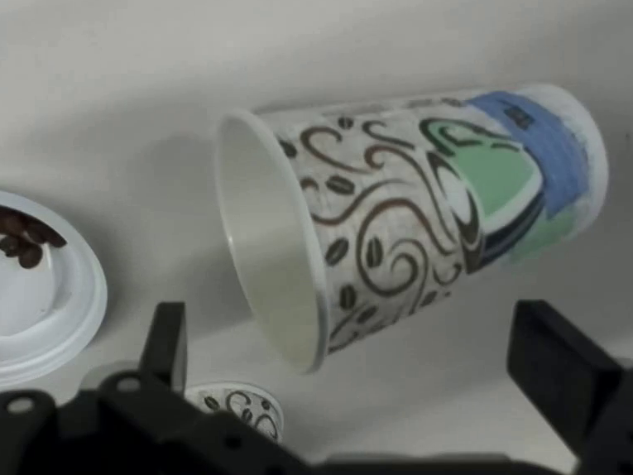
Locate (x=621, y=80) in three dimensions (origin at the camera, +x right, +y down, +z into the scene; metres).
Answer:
(0.126, -0.066, 0.274)

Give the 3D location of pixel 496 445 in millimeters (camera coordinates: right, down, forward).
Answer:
(123, 145, 441)

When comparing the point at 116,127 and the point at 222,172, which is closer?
the point at 116,127

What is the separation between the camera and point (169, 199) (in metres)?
0.232

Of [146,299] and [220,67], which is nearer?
[220,67]

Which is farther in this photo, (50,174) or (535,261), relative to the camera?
(535,261)

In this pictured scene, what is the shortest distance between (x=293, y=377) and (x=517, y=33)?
0.630 feet

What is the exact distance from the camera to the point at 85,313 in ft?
0.770

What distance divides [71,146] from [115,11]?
49mm

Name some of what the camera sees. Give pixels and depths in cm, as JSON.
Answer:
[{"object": "tipped cup", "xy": [407, 198], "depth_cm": 17.7}]

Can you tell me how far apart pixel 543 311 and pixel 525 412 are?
29.9 centimetres

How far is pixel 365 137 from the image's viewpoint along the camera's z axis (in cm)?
18.0

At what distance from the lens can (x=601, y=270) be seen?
13.84 inches

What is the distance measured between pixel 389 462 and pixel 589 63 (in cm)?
21.9

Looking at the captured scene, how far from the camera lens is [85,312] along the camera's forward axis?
9.24 inches

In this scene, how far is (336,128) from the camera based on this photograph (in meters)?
0.179

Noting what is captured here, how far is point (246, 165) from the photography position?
0.746ft

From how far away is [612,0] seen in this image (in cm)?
24.8
